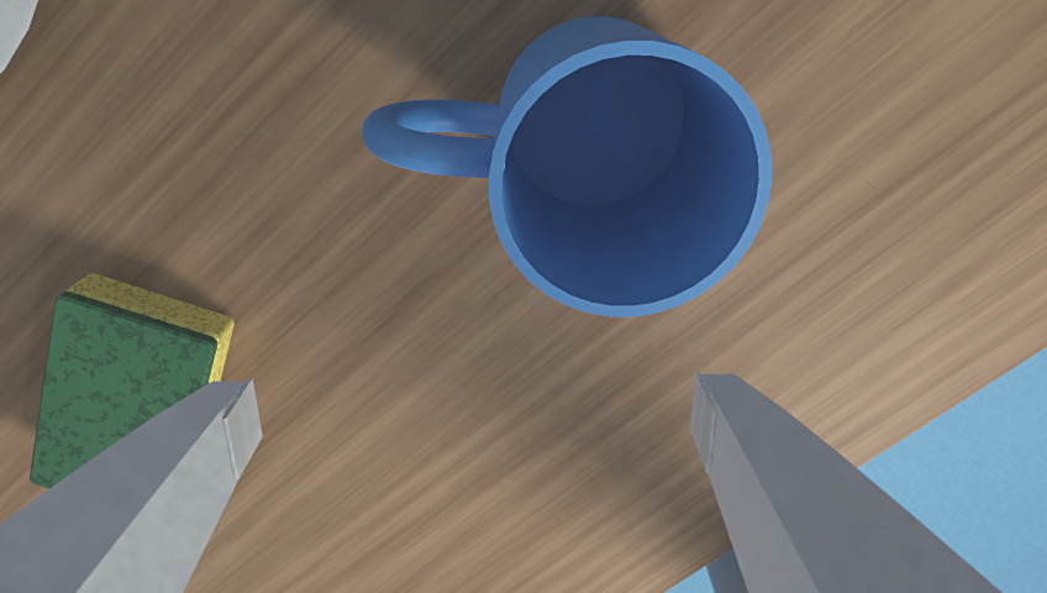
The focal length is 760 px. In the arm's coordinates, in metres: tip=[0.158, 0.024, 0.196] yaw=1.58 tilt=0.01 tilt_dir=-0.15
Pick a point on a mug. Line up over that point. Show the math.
Mug: at (603, 164)
Going straight down, the gripper lands at: (494, 211)
Gap right in the picture ~ 0.039 m
Gap up in the picture ~ 0.017 m
Picture right, in the arm's axes = (cos(yaw), sin(yaw)) = (cos(1.58), sin(1.58)) = (-0.009, 1.000)
Picture up, in the arm's axes = (-sin(yaw), cos(yaw)) = (-1.000, -0.009)
Move = gap right * picture right + gap up * picture up = 0.039 * (-0.009, 1.000) + 0.017 * (-1.000, -0.009) = (-0.017, 0.039) m
Target = tip + move = (0.158, 0.024) + (-0.017, 0.039) = (0.141, 0.063) m
Length of the move = sqrt((-0.017)**2 + 0.039**2) = 0.043 m
Already lined up (within 0.02 m)? 0.043 >= 0.02, so no
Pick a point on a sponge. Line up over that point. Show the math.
Sponge: at (117, 368)
Going straight down, the gripper lands at: (494, 211)
Gap right in the picture ~ -0.135 m
Gap up in the picture ~ -0.050 m
Picture right, in the arm's axes = (cos(yaw), sin(yaw)) = (cos(1.58), sin(1.58)) = (-0.009, 1.000)
Picture up, in the arm's axes = (-sin(yaw), cos(yaw)) = (-1.000, -0.009)
Move = gap right * picture right + gap up * picture up = -0.135 * (-0.009, 1.000) + (-0.050) * (-1.000, -0.009) = (0.051, -0.135) m
Target = tip + move = (0.158, 0.024) + (0.051, -0.135) = (0.209, -0.111) m
Length of the move = sqrt(0.051**2 + (-0.135)**2) = 0.144 m
Already lined up (within 0.02 m)? 0.144 >= 0.02, so no
